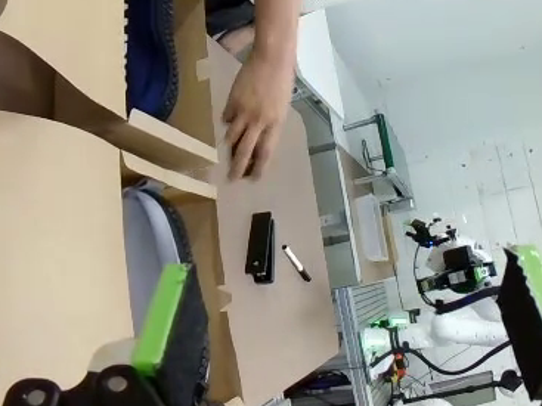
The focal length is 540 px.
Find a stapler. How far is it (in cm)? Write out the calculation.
Pixel: (257, 248)
Endpoints: (259, 284), (262, 211)
Size in the image = sqrt((262 - 259)^2 + (284 - 211)^2) = 73 px
Physical size: about 12.4 cm
Depth = focal length * physical size / size in the image = 540 * 12.4 / 73 = 91.7 cm
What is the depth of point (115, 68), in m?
0.43
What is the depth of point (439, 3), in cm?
336.0
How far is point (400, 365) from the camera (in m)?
2.47
